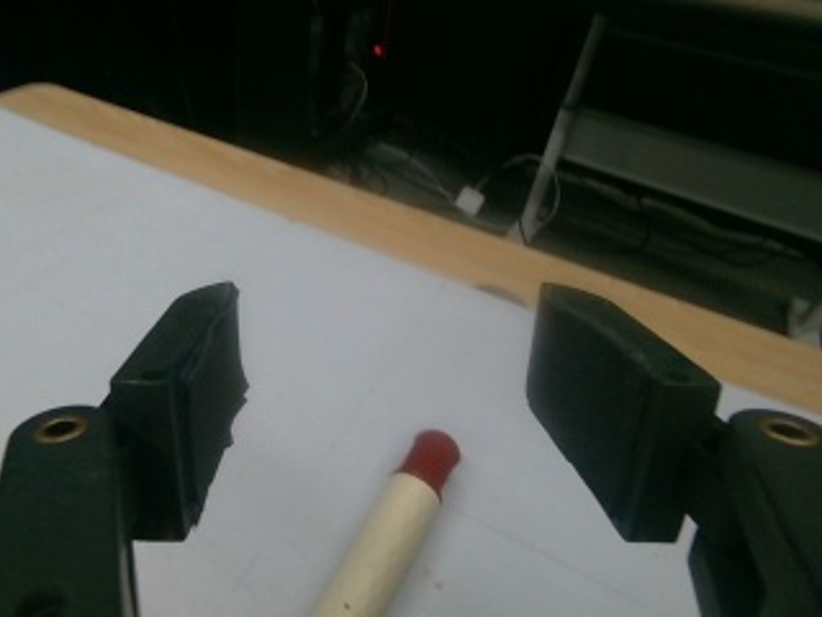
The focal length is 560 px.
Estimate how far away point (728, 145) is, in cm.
131.3
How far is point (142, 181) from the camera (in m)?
0.43
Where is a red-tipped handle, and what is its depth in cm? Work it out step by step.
Position in the image: (402, 507)
Opposite edges: (368, 518), (419, 548)
Size in pixels = sqrt((419 - 368)^2 + (548 - 518)^2) = 59 px
True size ≈ 2.2 cm
Distance = focal length * true size / size in pixels = 560 * 2.2 / 59 = 20.9 cm
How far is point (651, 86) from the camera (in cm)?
133.1
